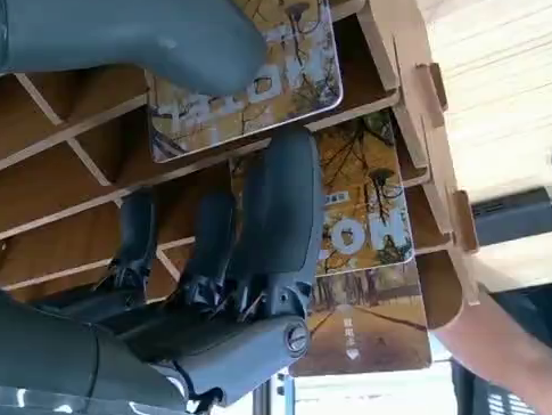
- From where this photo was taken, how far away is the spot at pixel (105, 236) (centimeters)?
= 17.8
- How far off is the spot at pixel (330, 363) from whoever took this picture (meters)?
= 0.175
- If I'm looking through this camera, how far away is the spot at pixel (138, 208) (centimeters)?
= 15.2
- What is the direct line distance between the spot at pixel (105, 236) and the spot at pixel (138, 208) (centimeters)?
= 3.5
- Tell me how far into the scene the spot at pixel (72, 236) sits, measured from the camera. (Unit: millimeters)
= 184
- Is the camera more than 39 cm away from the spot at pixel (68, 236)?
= Nope
